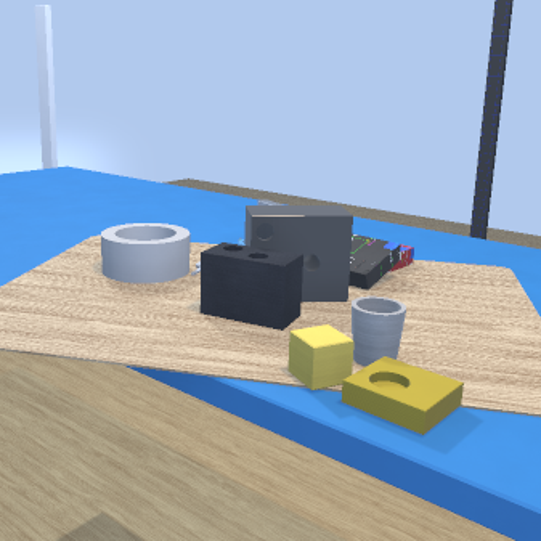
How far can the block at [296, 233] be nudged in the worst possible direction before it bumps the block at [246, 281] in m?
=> ~0.007 metres.
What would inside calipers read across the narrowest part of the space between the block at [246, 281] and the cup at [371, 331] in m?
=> ~0.076 metres.
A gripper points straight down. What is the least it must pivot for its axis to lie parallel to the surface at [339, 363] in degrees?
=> ~0°.
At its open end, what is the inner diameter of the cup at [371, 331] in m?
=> ~0.038 metres.
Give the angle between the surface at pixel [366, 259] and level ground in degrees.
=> ~19°.
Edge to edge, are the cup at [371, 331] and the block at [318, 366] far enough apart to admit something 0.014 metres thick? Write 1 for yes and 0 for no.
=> 1
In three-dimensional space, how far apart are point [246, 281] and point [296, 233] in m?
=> ~0.090 metres.
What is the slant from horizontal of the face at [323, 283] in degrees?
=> ~90°.
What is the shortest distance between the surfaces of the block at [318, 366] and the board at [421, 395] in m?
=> ~0.012 metres.
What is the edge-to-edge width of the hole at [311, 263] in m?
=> ~0.019 metres.
